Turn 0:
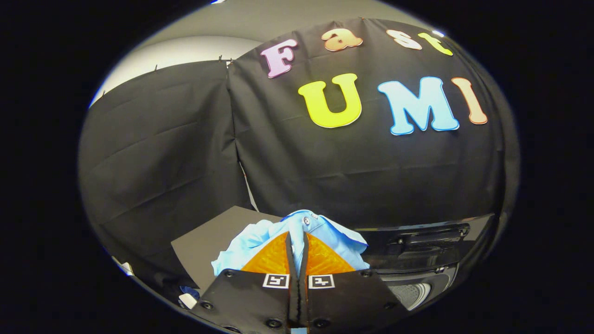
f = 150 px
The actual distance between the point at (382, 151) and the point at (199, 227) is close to 81 centimeters.
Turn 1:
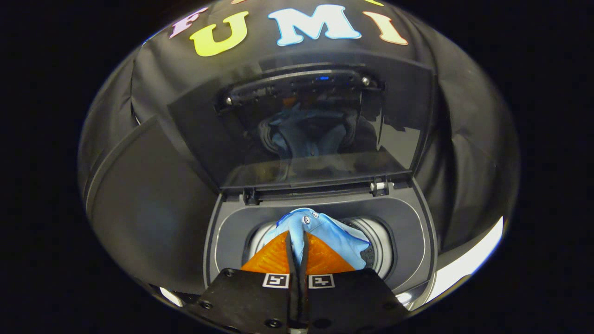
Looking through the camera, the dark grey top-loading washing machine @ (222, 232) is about 24 centimeters away.
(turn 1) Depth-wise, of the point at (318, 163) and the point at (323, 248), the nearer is the point at (323, 248).
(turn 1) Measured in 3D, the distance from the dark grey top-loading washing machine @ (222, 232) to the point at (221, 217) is 4 centimeters.
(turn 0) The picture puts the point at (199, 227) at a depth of 36 centimeters.
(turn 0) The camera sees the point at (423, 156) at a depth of 54 centimeters.
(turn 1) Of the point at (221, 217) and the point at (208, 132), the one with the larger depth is the point at (221, 217).
